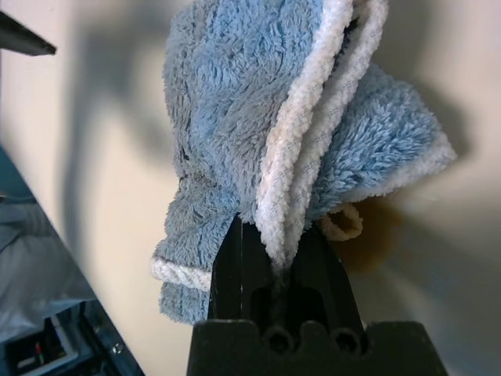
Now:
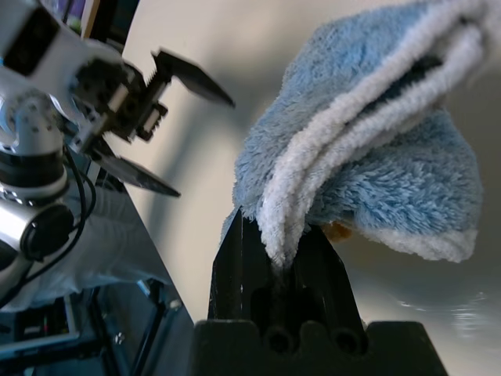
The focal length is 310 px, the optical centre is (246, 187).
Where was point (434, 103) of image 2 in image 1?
on the gripper
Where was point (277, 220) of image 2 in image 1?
moved
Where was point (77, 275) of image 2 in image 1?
[25, 308]
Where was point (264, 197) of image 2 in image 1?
moved
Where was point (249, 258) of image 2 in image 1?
on the gripper
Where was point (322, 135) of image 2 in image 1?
moved
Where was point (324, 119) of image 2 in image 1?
moved
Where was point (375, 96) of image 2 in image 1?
moved
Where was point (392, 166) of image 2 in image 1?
moved
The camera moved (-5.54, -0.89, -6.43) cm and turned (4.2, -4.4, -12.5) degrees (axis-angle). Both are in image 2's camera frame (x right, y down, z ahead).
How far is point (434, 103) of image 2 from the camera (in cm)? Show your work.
Same point in image 1: it moves with the camera, so can't triangulate
Depth by eye ≈ 8.3 cm
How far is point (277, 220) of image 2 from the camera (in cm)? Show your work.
Same point in image 1: it moved, so can't triangulate
Depth by eye ≈ 9.0 cm
